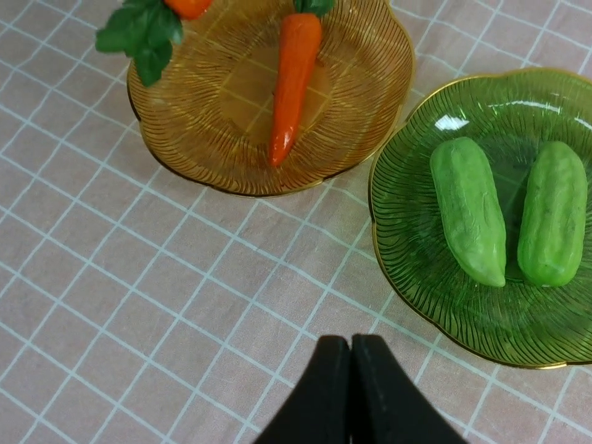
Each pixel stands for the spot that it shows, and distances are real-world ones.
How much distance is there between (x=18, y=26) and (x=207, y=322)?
1.255 feet

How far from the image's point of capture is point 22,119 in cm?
55.5

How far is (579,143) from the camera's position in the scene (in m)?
0.459

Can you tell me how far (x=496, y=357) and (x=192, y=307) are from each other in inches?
9.43

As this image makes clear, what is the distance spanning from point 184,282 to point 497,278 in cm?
25.0

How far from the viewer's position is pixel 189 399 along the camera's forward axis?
0.435m

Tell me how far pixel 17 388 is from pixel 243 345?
0.596 feet

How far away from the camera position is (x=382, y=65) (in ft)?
1.680

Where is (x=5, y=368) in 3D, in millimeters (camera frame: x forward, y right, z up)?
(465, -233, -118)

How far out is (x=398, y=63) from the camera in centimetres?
49.7

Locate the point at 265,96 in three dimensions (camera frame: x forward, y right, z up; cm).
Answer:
(52.8, -2.8, 11.7)

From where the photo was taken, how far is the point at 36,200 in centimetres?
51.9

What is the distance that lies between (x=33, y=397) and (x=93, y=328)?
0.067 m

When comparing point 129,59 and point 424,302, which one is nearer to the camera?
point 424,302

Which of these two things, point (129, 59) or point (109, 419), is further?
point (129, 59)

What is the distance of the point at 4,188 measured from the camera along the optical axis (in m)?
0.529

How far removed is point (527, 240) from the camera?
41.5 centimetres

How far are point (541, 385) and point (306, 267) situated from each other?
0.657 feet

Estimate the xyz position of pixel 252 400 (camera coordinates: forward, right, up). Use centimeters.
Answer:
(42.8, -3.3, -13.6)

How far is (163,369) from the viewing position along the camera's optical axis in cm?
44.6
